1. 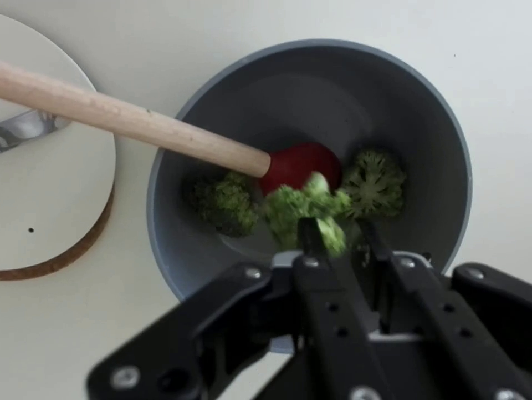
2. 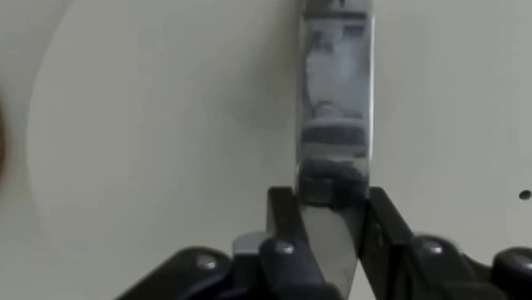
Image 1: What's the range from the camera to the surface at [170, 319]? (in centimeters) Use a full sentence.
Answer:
Measured from the camera, the surface at [170, 319] is 9.9 cm away.
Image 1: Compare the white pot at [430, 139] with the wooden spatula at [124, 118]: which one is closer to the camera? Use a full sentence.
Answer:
Comparing how far the white pot at [430, 139] and the wooden spatula at [124, 118] are from the camera, the nearer is the wooden spatula.
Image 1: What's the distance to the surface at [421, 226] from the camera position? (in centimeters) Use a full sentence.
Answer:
The camera is separated from the surface at [421, 226] by 31.2 cm.
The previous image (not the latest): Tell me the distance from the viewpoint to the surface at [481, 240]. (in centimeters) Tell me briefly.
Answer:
The depth of the surface at [481, 240] is 41.9 cm.
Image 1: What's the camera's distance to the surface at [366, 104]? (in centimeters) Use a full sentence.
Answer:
The z-distance from the camera to the surface at [366, 104] is 33.2 cm.
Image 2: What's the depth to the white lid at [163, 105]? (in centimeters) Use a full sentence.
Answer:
The distance between the lens and the white lid at [163, 105] is 18.5 cm.
